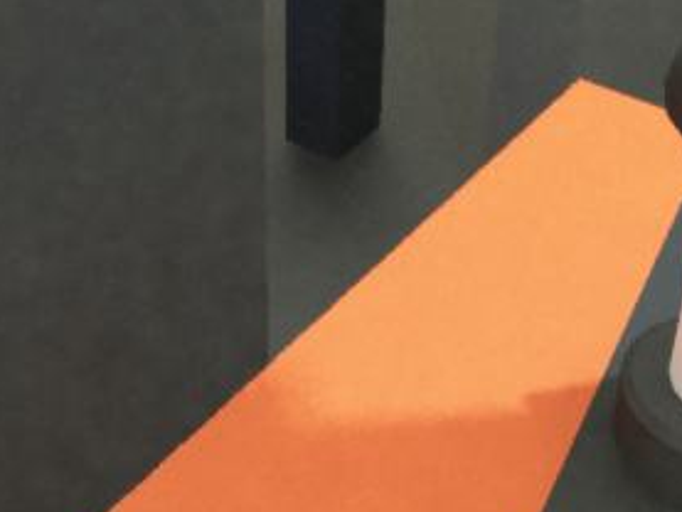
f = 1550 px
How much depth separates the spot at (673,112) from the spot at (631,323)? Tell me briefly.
In this image, the spot at (631,323) is behind the spot at (673,112) by roughly 0.134 meters.
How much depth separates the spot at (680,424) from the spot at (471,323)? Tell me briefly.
In this image, the spot at (471,323) is behind the spot at (680,424) by roughly 0.099 meters.
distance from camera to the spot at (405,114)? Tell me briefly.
From where the picture was taken, the spot at (405,114) is about 2.151 meters away.
